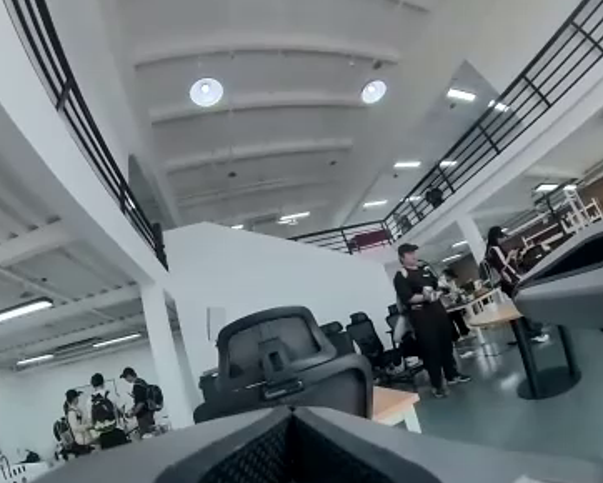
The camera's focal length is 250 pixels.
Operator: What is the distance between the point at (402,338) and the point at (230,298), measured point to point?
Options: 270 cm | 521 cm
Robot: 270 cm
Operator: What's the distance between the point at (202,182) and the point at (190,75)?
Options: 777 cm | 494 cm | 315 cm
Robot: 315 cm
Operator: The point at (230,298) — depth?
Options: 979 cm | 384 cm | 613 cm | 240 cm
Robot: 384 cm
Operator: The point at (284,277) nearer to the lens than the point at (202,182)?
Options: Yes | No
Robot: Yes
Operator: The point at (190,75) or the point at (150,400), which one's closer?
Options: the point at (150,400) | the point at (190,75)
Robot: the point at (150,400)
Operator: Give me the depth of the point at (402,338).
Options: 329 cm | 172 cm
Robot: 329 cm
Operator: How much distance separates the camera from the point at (284,120)?
Options: 1209 cm | 611 cm
Robot: 611 cm
Operator: How far is the point at (284,277) away from the point at (150,400)?
Options: 195 cm | 486 cm | 123 cm | 308 cm
Robot: 308 cm
